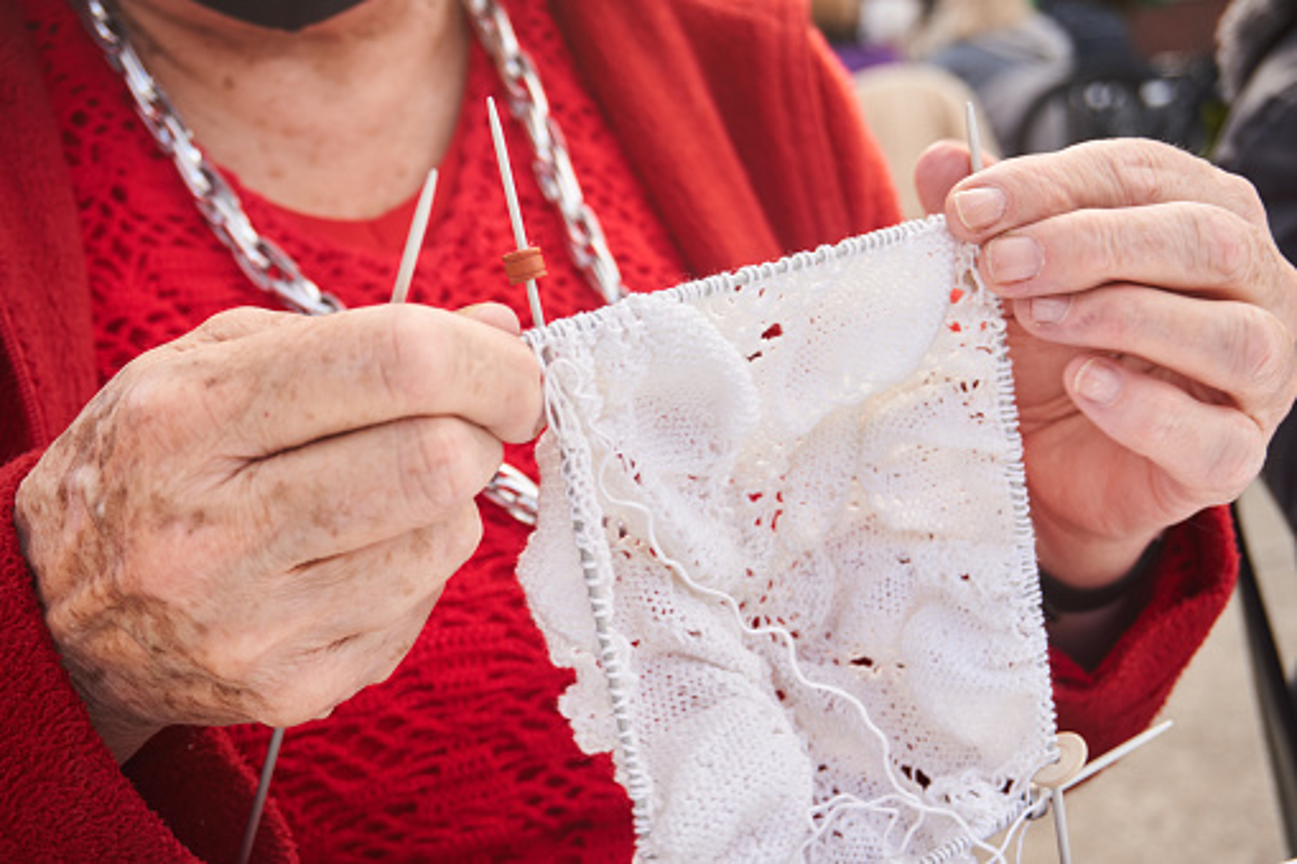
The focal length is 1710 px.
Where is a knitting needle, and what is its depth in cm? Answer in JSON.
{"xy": [513, 205], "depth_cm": 38.3}
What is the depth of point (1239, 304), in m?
0.430
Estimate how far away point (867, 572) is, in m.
0.464
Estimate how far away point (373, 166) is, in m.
0.525
